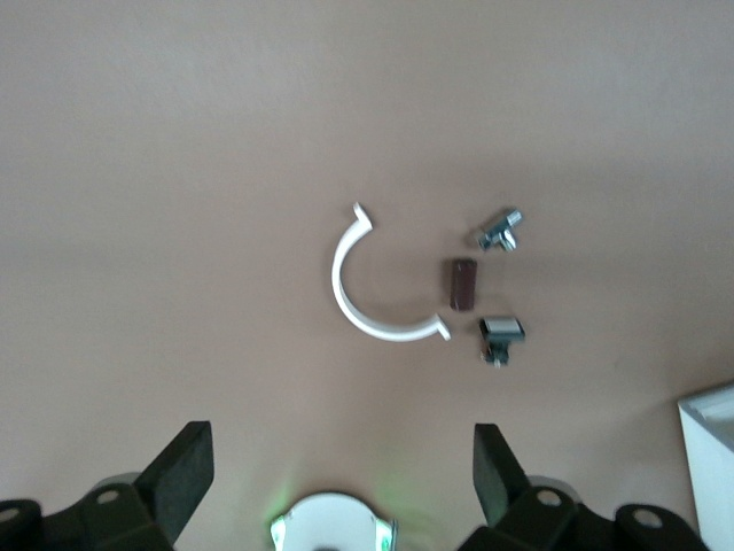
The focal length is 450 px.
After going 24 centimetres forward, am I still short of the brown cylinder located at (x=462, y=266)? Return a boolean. true
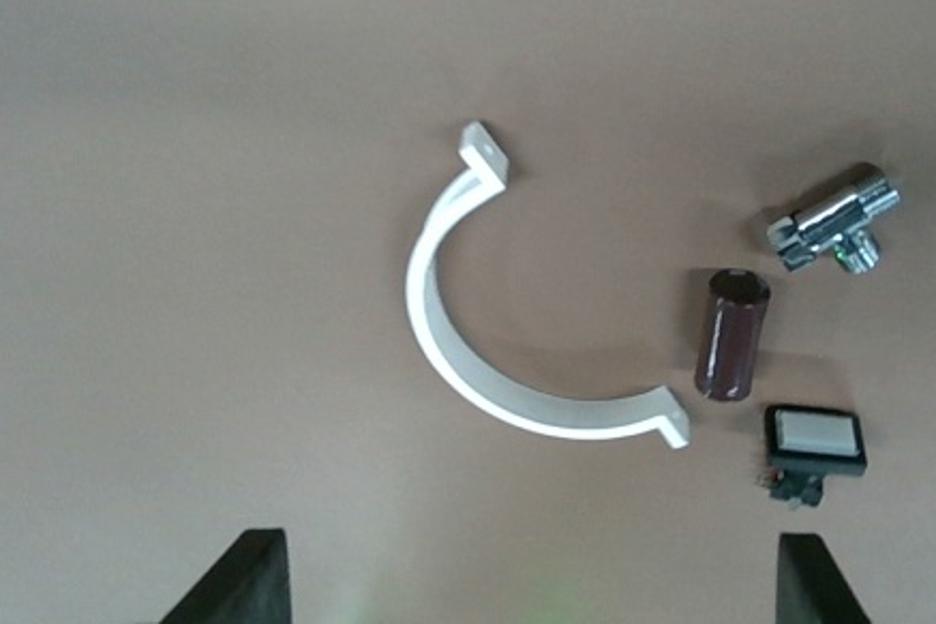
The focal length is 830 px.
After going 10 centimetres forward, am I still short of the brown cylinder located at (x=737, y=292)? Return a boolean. true
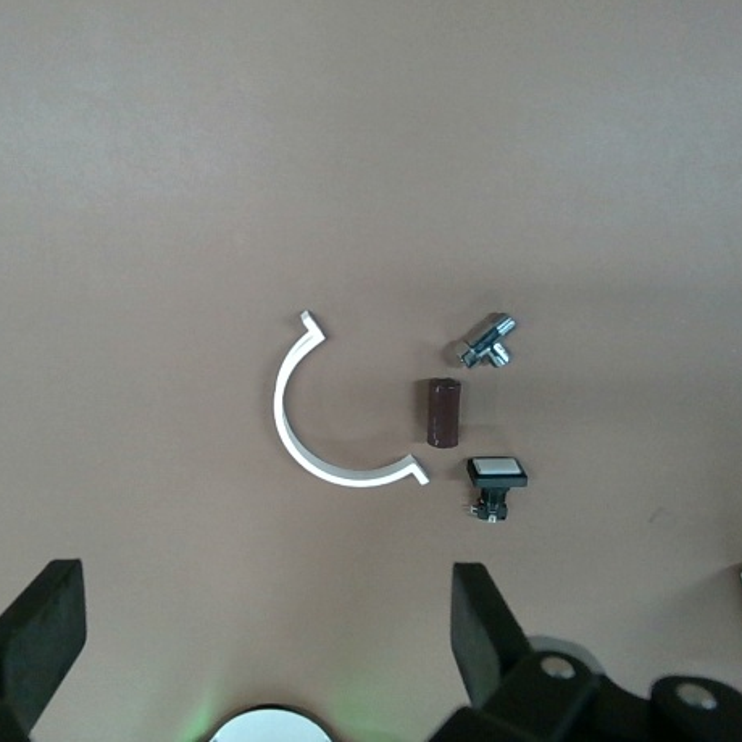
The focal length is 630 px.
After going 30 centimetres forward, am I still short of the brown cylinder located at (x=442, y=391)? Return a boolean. true
